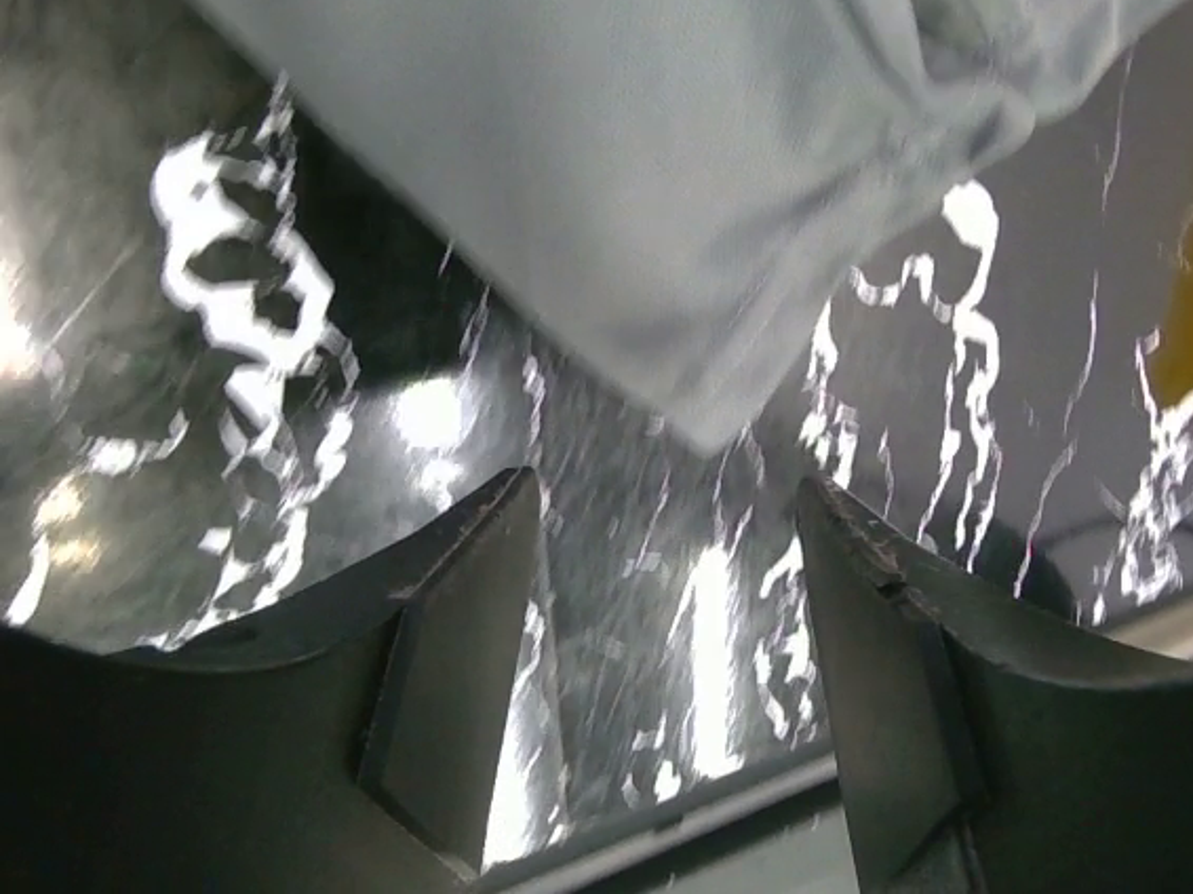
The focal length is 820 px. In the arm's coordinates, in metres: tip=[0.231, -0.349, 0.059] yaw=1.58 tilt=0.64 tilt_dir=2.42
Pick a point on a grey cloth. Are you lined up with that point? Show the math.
Grey cloth: pixel (667, 98)
Going straight down, the gripper lands at: (576, 405)
Offset right in the picture ≈ 0.022 m
Offset up in the picture ≈ 0.067 m
Picture right, in the arm's axes = (cos(yaw), sin(yaw)) = (cos(1.58), sin(1.58)) = (-0.009, 1.000)
Picture up, in the arm's axes = (-sin(yaw), cos(yaw)) = (-1.000, -0.009)
Move = offset right × picture right + offset up × picture up = 0.022 × (-0.009, 1.000) + 0.067 × (-1.000, -0.009) = (-0.067, 0.021) m
Goal = tip + move = (0.231, -0.349) + (-0.067, 0.021) = (0.164, -0.328) m
Distance to move = √((-0.067)² + 0.021²) = 0.070 m
Lined up (within 0.02 m)? 0.070 ≥ 0.02, so no
